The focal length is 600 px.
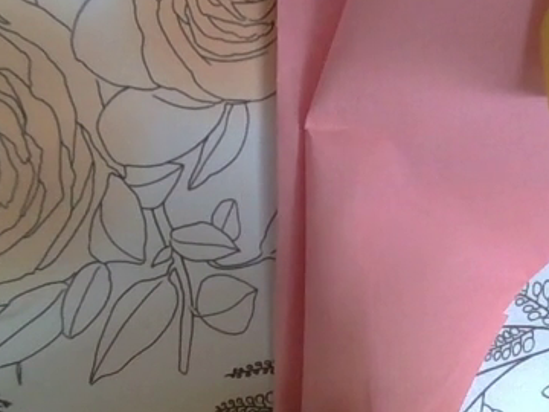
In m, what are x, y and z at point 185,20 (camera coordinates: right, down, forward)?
(-0.012, -0.025, 0.082)

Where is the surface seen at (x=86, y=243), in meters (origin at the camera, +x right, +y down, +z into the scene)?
(-0.025, 0.005, 0.083)

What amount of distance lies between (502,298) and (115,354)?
0.206 feet

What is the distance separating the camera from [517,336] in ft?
0.325

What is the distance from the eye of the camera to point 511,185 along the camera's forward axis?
3.73 inches

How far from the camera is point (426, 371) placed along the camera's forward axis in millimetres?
97

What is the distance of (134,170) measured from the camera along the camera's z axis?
0.083m

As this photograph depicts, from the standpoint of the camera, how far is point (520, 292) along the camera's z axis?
9.9 cm

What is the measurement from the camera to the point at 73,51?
0.262ft

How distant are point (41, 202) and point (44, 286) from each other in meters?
0.011

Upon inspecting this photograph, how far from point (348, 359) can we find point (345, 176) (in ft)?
0.096

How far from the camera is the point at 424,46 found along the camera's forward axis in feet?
0.289

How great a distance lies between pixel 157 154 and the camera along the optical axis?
0.083m

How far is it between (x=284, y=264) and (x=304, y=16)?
3.6cm

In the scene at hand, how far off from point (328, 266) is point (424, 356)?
25mm

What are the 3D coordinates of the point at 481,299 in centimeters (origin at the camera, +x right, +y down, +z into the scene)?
(3.5, 1.6, 9.7)

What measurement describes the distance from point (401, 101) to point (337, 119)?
0.034 feet

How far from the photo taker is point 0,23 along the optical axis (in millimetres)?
78
